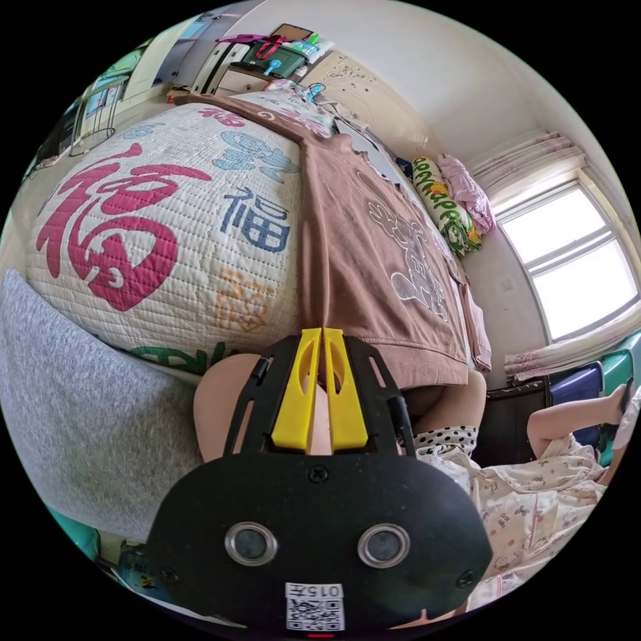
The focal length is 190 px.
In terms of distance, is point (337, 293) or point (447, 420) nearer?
point (337, 293)

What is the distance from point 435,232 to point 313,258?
1.373 metres

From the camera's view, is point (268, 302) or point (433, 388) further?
point (433, 388)

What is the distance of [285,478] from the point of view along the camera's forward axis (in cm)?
4.4

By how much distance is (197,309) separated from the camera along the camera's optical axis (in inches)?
6.76

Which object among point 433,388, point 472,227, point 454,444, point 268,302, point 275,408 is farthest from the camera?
point 472,227

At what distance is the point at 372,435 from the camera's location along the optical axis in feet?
0.202

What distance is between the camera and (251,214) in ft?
0.637

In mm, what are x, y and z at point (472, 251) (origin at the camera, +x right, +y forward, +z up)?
(1630, 1543, 821)

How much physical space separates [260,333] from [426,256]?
604 mm

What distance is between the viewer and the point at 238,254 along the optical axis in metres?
0.178

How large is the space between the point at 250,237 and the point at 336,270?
0.379 ft

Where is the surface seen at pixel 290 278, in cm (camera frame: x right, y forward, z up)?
(-3.7, 21.0, 5.6)

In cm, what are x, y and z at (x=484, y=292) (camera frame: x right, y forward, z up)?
(162.9, 144.1, 34.5)

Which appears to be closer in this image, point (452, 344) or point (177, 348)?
point (177, 348)

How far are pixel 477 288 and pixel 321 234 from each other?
6.733ft

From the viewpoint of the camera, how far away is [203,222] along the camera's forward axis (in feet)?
0.500

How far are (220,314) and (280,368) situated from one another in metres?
0.138

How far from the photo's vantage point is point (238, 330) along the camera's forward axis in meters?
0.216

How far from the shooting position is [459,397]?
56.6 centimetres

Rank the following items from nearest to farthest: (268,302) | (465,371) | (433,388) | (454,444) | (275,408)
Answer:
(275,408) → (268,302) → (454,444) → (465,371) → (433,388)

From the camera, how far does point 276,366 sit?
0.090 m

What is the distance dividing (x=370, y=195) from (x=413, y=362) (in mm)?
457
